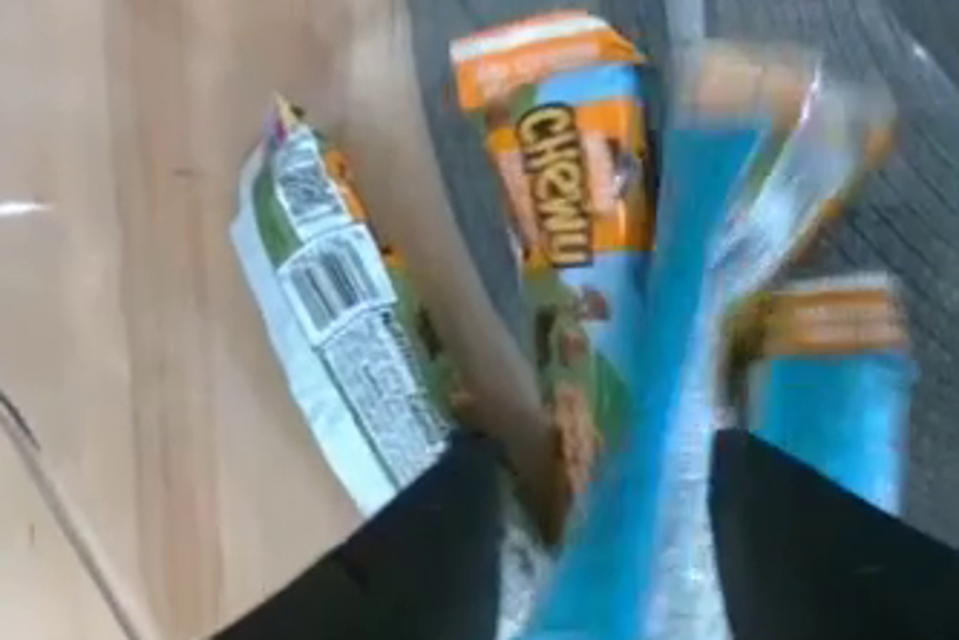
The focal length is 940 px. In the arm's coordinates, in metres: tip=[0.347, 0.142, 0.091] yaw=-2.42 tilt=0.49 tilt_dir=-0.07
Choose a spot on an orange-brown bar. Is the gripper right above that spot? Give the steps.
Orange-brown bar: pixel (551, 171)
Where the gripper would land: (736, 409)
Gap right in the picture ≈ -0.037 m
Gap up in the picture ≈ 0.047 m
Picture right, in the arm's axes = (cos(yaw), sin(yaw)) = (cos(-2.42), sin(-2.42)) = (-0.751, -0.661)
Picture up, in the arm's axes = (-sin(yaw), cos(yaw)) = (0.661, -0.751)
Move = gap right · picture right + gap up · picture up = -0.037 · (-0.751, -0.661) + 0.047 · (0.661, -0.751) = (0.059, -0.011) m
New position = tip + move = (0.347, 0.142) + (0.059, -0.011) = (0.406, 0.131) m
Distance to move = √(0.059² + (-0.011)²) = 0.060 m
Lined up (within 0.02 m)? 0.060 ≥ 0.02, so no
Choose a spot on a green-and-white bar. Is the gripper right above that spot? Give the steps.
Green-and-white bar: pixel (341, 312)
Where the gripper would land: (736, 409)
Gap right in the picture ≈ -0.081 m
Gap up in the picture ≈ 0.019 m
Picture right, in the arm's axes = (cos(yaw), sin(yaw)) = (cos(-2.42), sin(-2.42)) = (-0.751, -0.661)
Picture up, in the arm's axes = (-sin(yaw), cos(yaw)) = (0.661, -0.751)
Move = gap right · picture right + gap up · picture up = -0.081 · (-0.751, -0.661) + 0.019 · (0.661, -0.751) = (0.073, 0.039) m
New position = tip + move = (0.347, 0.142) + (0.073, 0.039) = (0.420, 0.181) m
Distance to move = √(0.073² + 0.039²) = 0.083 m
Lined up (within 0.02 m)? 0.083 ≥ 0.02, so no
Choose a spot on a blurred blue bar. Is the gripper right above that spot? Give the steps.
Blurred blue bar: pixel (660, 384)
Where the gripper would land: (736, 409)
Gap right in the picture ≈ -0.012 m
Gap up in the picture ≈ 0.006 m
Picture right, in the arm's axes = (cos(yaw), sin(yaw)) = (cos(-2.42), sin(-2.42)) = (-0.751, -0.661)
Picture up, in the arm's axes = (-sin(yaw), cos(yaw)) = (0.661, -0.751)
Move = gap right · picture right + gap up · picture up = -0.012 · (-0.751, -0.661) + 0.006 · (0.661, -0.751) = (0.013, 0.003) m
New position = tip + move = (0.347, 0.142) + (0.013, 0.003) = (0.360, 0.145) m
Distance to move = √(0.013² + 0.003²) = 0.013 m
Lined up (within 0.02 m)? 0.013 < 0.02, so yes
